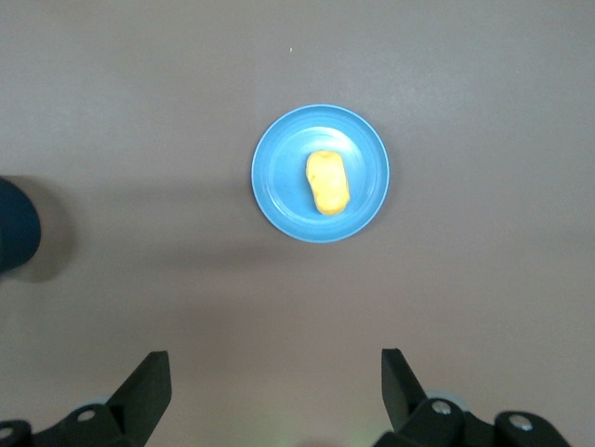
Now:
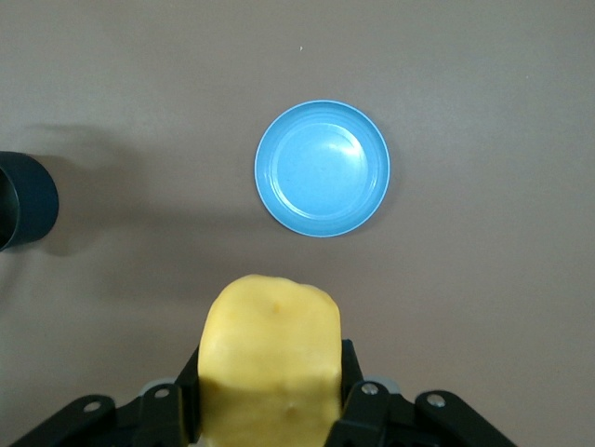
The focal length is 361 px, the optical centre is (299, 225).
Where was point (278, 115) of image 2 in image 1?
[271, 120]
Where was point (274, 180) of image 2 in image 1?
[272, 187]
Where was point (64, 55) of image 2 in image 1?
[29, 65]
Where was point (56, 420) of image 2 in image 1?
on the gripper
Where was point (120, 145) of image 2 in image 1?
[103, 160]
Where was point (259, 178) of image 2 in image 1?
[257, 186]
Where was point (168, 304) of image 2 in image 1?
[170, 319]
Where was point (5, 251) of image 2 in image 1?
out of view
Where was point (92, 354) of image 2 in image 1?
[93, 375]
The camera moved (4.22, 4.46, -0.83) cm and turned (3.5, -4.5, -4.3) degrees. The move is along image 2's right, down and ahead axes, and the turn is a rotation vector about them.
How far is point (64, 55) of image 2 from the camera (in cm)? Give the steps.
Same point in image 1: (29, 65)
Lens distortion: small
With the camera's turn undone = (29, 65) rotated by (-3.5, 4.5, 4.3) degrees = (88, 81)
Shift in y = 81 - 55 = 26 px
Pixels from centre = 81 - 225 = -144 px
Depth = (focal length * move down - pixels from centre * move ahead) / shift = (361 * 4.46 - (-144) * (-0.83)) / 26 = (1610.06 - 119.52) / 26 = 1490.54 / 26 = 57.3 cm
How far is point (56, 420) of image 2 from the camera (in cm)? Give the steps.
Same point in image 1: it moves with the camera, so can't triangulate
Depth by eye ~ 10.0 cm
